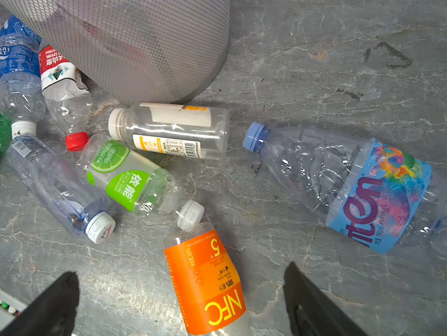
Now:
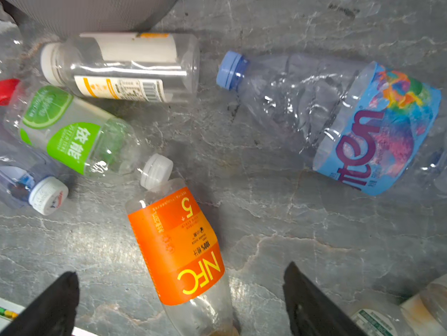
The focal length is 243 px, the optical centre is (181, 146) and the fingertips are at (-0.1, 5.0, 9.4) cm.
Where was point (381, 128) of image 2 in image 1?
[381, 193]
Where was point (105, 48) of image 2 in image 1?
[155, 114]
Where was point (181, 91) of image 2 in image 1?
[213, 150]
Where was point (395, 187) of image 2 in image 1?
[398, 246]
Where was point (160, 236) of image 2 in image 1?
[192, 269]
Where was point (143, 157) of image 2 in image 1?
[180, 202]
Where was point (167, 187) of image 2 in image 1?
[199, 228]
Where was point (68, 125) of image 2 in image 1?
[125, 171]
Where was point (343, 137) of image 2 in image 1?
[349, 199]
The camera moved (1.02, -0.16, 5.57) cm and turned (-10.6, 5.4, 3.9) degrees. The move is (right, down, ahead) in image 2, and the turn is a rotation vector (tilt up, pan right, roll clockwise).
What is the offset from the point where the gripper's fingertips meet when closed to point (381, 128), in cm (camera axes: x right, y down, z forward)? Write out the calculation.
Same point in image 1: (381, 193)
Lens distortion: small
Without the rotation = (381, 193) rotated by (10.6, -5.4, -3.9) degrees = (344, 134)
Shift in x = 344 − 381 = -37 px
Pixels from centre = 344 − 181 = 163 px
Depth = (focal length × move right − pixels from centre × move ahead) ÷ shift = (243 × 1.02 − 163 × 5.57) ÷ (-37) = (247.86 − 907.91) ÷ (-37) = -660.05 ÷ (-37) = 17.8 cm
Right of the camera = (x − centre x) × depth ÷ focal length = (381 − 181) × 17.8 ÷ 243 = 14.7 cm
Down from the camera = (y − centre y) × depth ÷ focal length = (128 − 146) × 17.8 ÷ 243 = -1.3 cm
From the fingertips = (right, down, depth) − fingertips = (14.7, -1.3, 17.8) − (-0.1, 5.0, 9.4) = (14.8, -6.3, 8.4) cm
Between the fingers? no
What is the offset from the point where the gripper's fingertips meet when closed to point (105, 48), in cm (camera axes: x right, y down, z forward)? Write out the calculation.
Same point in image 1: (155, 114)
Lens distortion: small, but non-square pixels can throw off triangulation
Depth by eye ≈ 21.8 cm
Right of the camera ≈ -6.8 cm
Down from the camera ≈ -8.3 cm
From the fingertips = (right, down, depth) − fingertips = (-6.8, -8.3, 21.8) − (-0.1, 5.0, 9.4) = (-6.7, -13.3, 12.4) cm
Between the fingers? no
